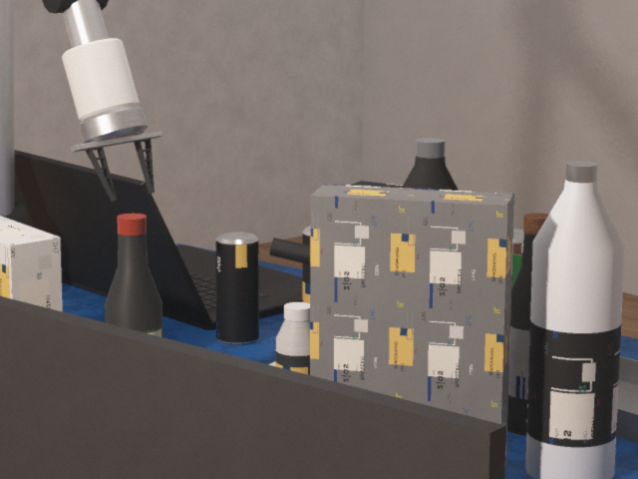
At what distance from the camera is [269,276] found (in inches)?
96.09

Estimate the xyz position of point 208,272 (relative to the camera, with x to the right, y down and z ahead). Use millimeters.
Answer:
(-155, 47, 2461)

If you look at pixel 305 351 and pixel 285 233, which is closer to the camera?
pixel 305 351

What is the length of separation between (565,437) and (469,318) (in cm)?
15.9

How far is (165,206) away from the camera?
5.269 metres

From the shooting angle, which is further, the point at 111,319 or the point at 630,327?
the point at 630,327

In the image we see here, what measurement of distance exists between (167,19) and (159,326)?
342.3 centimetres

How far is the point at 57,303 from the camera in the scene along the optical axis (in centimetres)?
188.0

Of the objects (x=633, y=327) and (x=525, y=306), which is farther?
(x=633, y=327)

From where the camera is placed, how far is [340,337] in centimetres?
167.8

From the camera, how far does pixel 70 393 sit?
1.477 metres

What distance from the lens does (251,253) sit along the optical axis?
6.999ft

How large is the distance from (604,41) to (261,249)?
1274 mm

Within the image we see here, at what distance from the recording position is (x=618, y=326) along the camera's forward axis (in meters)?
1.686

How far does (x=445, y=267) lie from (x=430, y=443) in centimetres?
42.2

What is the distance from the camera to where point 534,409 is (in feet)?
5.603

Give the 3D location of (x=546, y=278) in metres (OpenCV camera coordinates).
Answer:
(0.218, 0.038, 1.668)
